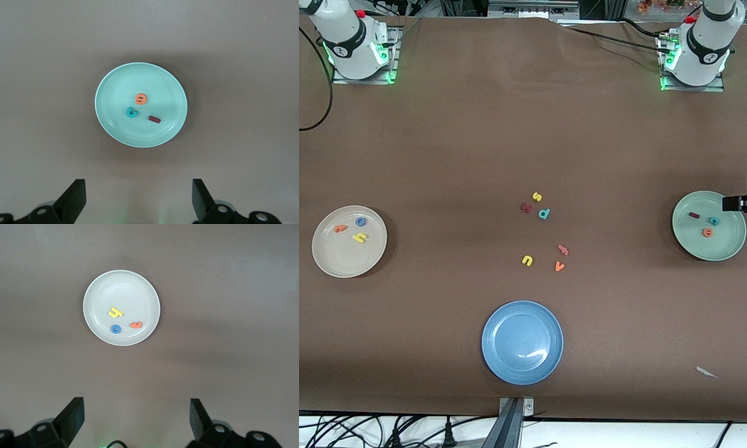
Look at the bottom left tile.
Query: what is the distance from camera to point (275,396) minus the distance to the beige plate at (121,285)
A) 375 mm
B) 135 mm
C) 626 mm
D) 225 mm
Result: B
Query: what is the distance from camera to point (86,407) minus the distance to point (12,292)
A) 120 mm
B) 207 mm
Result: A
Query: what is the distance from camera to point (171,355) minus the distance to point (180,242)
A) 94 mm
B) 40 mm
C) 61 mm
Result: A
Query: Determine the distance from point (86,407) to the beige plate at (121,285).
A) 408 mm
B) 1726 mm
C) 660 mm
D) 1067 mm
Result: A
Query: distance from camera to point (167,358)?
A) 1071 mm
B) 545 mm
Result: B
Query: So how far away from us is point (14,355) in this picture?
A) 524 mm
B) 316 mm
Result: A
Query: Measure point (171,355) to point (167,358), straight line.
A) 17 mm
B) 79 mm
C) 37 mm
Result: A
